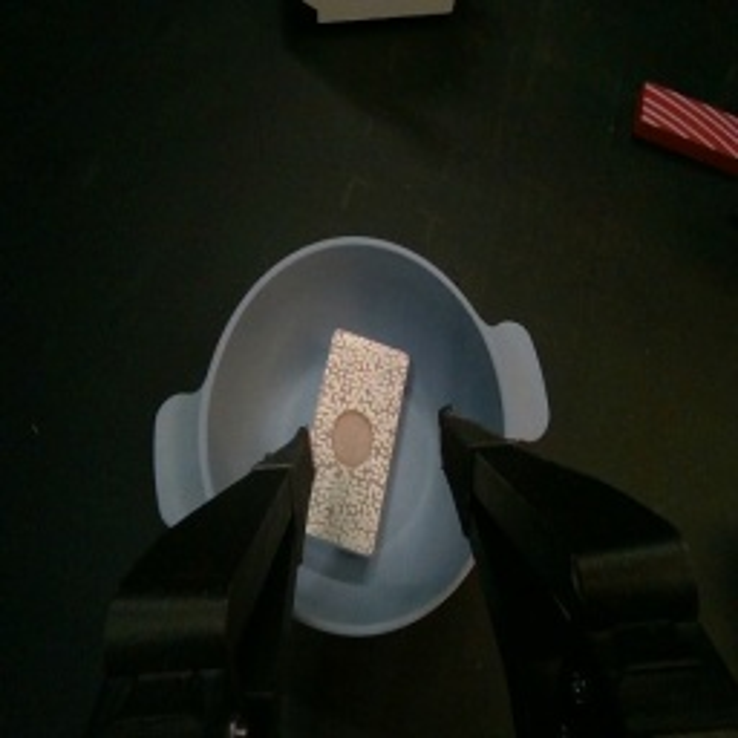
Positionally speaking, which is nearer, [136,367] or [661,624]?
[661,624]

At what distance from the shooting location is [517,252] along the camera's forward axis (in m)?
0.29

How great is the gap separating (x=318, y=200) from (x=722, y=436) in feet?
0.90

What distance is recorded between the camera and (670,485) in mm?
263

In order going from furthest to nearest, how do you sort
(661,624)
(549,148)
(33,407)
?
(549,148) → (33,407) → (661,624)

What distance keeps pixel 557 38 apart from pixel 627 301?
161 millimetres

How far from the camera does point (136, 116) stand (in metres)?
0.30

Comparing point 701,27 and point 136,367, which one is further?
point 701,27

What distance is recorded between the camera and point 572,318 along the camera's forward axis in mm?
284

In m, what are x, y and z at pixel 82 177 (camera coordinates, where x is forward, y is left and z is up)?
(0.292, 0.188, 0.096)

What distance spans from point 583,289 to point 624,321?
0.095 ft

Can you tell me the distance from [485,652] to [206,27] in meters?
0.36

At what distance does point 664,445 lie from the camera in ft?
0.88

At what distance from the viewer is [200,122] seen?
0.30m

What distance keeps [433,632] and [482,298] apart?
0.15 m

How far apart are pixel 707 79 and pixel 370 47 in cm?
25.1

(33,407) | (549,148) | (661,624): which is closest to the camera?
(661,624)

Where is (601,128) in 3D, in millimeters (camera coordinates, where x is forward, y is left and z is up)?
(318, -164, 130)

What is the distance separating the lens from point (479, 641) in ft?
0.80

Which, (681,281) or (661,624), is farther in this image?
(681,281)

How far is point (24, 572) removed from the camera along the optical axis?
0.24m

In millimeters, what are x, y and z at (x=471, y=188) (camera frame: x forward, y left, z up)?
(301, -67, 92)

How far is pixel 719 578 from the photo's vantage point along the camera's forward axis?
25.2cm
